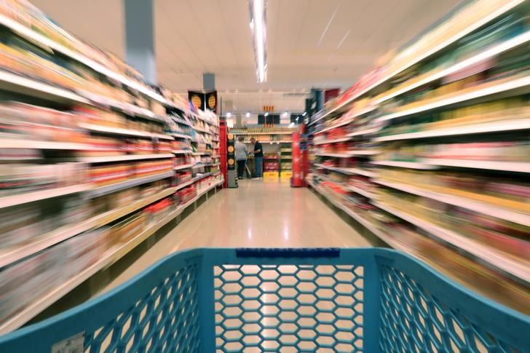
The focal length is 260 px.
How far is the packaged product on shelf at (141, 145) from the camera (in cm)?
294.9
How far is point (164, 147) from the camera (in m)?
3.637
